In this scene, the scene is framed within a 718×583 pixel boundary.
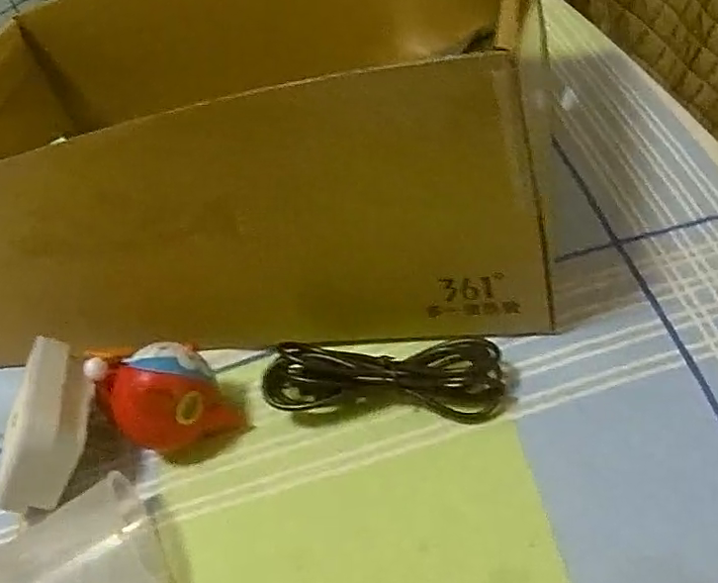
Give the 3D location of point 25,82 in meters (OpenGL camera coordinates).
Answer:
(-0.224, 0.153, -0.460)

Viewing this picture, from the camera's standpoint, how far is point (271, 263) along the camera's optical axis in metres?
0.292

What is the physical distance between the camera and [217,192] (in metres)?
0.269

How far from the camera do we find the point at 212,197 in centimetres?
27.0

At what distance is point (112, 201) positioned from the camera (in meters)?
0.279

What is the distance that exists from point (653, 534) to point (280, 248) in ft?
0.563

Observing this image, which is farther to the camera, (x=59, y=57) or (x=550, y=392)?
(x=59, y=57)

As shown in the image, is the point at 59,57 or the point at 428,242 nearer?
the point at 428,242

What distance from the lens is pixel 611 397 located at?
0.881ft

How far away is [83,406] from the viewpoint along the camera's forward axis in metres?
0.294

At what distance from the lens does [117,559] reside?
269 mm

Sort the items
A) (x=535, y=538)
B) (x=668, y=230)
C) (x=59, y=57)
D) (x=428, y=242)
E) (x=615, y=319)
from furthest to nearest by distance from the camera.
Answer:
(x=59, y=57) > (x=668, y=230) > (x=615, y=319) > (x=428, y=242) > (x=535, y=538)

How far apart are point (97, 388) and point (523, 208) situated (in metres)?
0.189

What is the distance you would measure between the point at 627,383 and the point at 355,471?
0.111 m

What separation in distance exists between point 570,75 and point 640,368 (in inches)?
9.32

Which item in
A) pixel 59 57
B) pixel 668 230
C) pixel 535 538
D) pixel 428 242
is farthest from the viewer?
pixel 59 57

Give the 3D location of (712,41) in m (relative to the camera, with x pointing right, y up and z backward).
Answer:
(0.358, 0.277, -0.679)

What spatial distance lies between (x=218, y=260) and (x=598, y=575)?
0.187 metres

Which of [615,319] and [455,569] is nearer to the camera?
[455,569]

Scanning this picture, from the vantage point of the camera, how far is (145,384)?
11.14 inches

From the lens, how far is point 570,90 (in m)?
0.429

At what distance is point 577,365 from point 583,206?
0.101 metres

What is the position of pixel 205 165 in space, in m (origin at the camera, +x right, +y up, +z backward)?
(-0.054, 0.046, -0.260)
